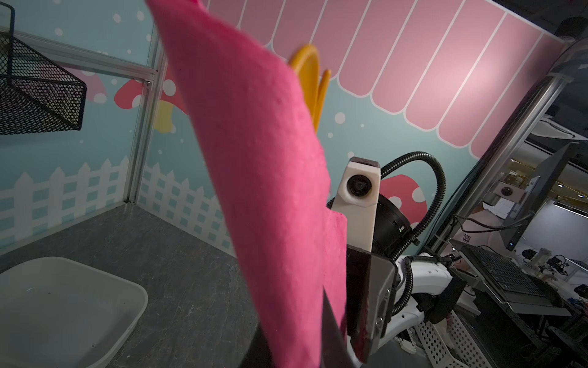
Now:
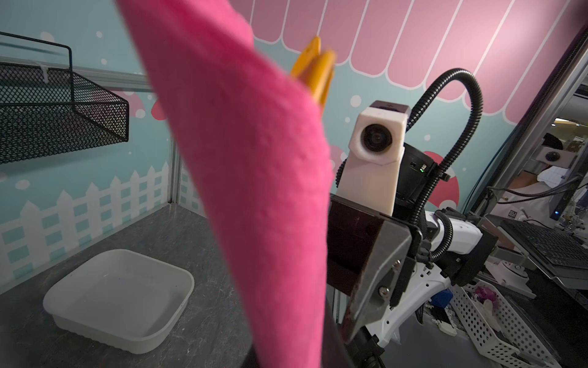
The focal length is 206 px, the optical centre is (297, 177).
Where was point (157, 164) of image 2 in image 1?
[114, 157]
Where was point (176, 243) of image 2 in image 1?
[130, 251]
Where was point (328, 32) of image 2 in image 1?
[319, 47]
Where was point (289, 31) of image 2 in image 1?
[280, 38]
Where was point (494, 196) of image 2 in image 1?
[458, 223]
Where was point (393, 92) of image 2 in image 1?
[375, 115]
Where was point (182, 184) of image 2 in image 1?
[143, 182]
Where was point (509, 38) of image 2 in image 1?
[479, 81]
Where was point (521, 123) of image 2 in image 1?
[483, 159]
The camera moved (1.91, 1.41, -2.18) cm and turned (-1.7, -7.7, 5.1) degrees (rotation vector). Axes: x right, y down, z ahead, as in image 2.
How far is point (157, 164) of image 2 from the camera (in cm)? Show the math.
Same point in image 1: (114, 157)
Lens distortion: small
With the camera's turn undone = (114, 157) rotated by (1.7, 7.7, -5.1) degrees = (157, 167)
Parallax in y = 167 - 164 = 3 px, too small to triangulate
Depth by eye ≈ 75.1 cm
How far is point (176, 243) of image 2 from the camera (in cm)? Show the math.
Same point in image 1: (130, 251)
Lens distortion: small
With the camera's turn undone = (130, 251) rotated by (1.7, 7.7, -5.1) degrees = (179, 250)
Parallax in y = 250 - 243 = 7 px, too small to triangulate
Depth by eye ≈ 66.8 cm
